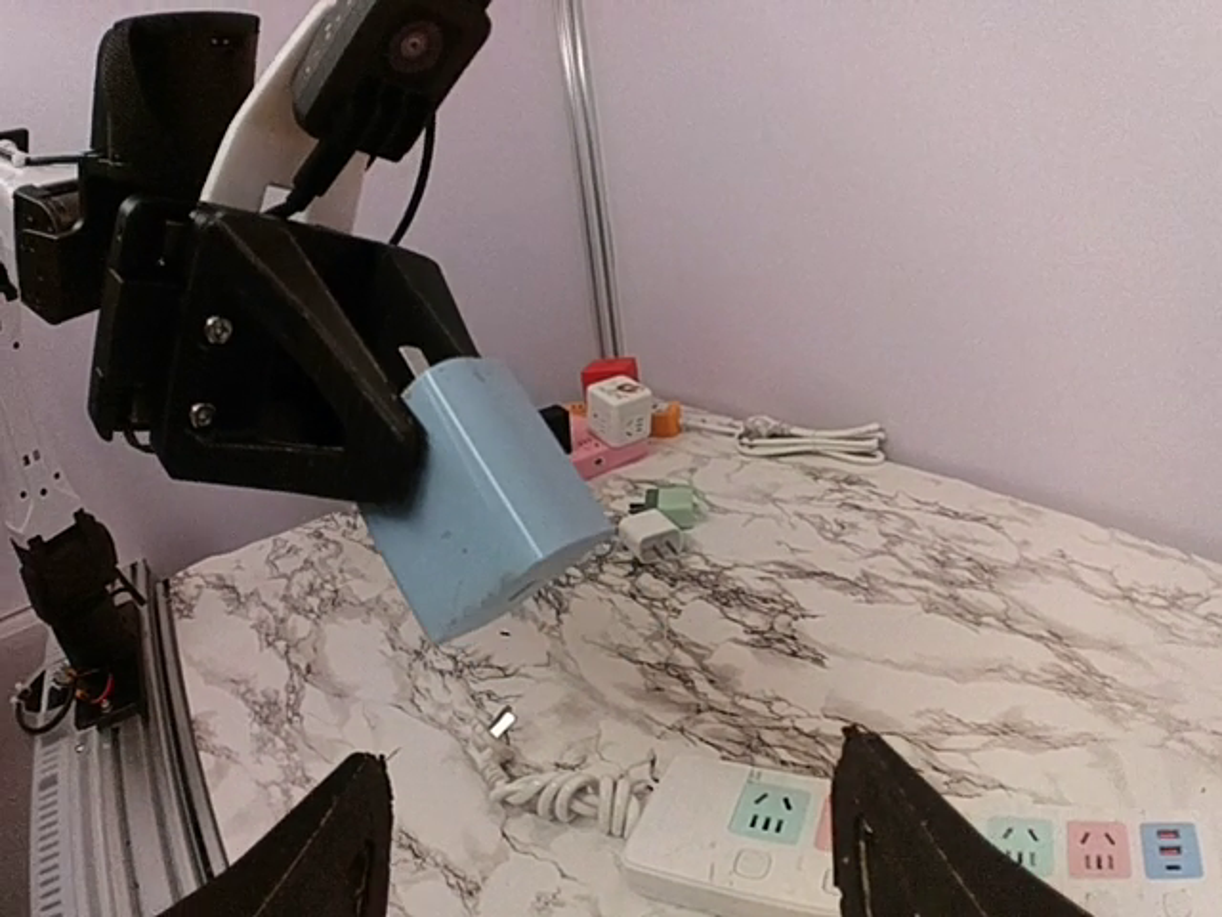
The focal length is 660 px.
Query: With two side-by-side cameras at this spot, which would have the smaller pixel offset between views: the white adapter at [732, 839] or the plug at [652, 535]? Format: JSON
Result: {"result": "the plug"}
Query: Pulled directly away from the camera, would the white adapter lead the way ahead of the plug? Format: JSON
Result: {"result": "no"}
